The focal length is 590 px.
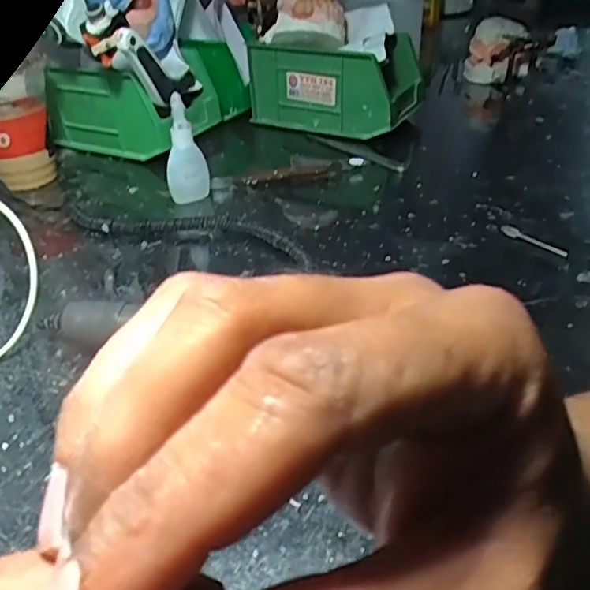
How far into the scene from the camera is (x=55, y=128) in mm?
625

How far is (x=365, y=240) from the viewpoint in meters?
0.439

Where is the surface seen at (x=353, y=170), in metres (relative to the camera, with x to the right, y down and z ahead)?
(0.055, -0.117, 0.551)

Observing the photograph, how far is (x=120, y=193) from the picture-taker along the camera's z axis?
1.743 feet

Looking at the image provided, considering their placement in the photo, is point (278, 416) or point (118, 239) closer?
point (278, 416)

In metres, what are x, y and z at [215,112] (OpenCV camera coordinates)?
(-0.086, -0.197, 0.632)

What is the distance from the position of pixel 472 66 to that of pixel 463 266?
1.742ft

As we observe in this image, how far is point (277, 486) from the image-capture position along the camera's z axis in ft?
0.255

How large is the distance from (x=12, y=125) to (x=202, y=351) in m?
0.495

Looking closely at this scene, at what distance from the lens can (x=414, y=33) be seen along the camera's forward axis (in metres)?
0.835

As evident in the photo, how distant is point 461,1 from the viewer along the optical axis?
136.1cm

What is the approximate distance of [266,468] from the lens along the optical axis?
0.077 m

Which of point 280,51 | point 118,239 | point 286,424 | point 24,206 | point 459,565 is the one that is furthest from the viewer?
point 280,51

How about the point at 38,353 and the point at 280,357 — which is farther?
the point at 38,353

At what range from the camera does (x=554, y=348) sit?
33.1cm

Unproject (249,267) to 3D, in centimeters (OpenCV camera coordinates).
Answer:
(-3.3, -2.0, 42.0)

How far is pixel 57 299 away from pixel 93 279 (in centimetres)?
2.9

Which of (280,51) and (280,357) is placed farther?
(280,51)

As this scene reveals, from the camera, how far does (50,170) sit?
54.5cm

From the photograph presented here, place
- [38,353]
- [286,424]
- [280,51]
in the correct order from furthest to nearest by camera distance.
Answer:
[280,51]
[38,353]
[286,424]

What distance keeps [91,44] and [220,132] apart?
20.6cm

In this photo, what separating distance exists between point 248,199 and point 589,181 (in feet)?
0.955
